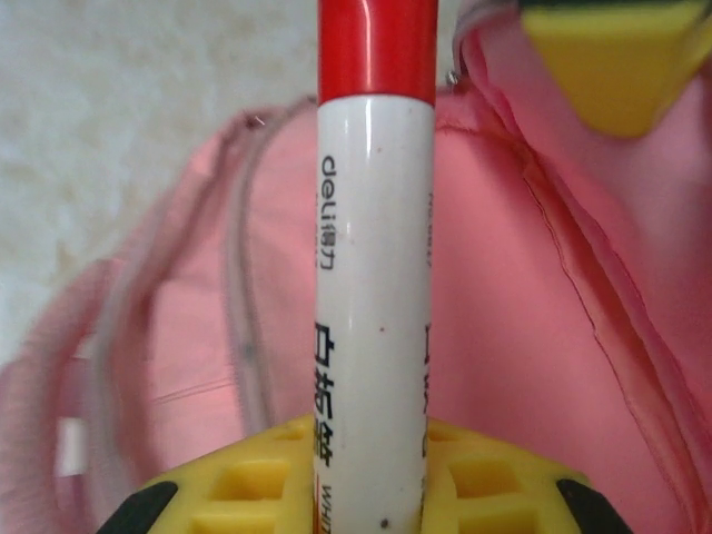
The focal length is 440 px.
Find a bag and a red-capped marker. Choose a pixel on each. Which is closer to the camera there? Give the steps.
Bag: pixel (572, 334), depth ~ 24.1 cm
Red-capped marker: pixel (376, 43), depth ~ 5.0 cm
Comparison: 5.0 < 24.1
Closer: red-capped marker
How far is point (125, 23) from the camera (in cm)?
29.7
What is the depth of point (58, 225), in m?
0.229
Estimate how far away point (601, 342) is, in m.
0.238
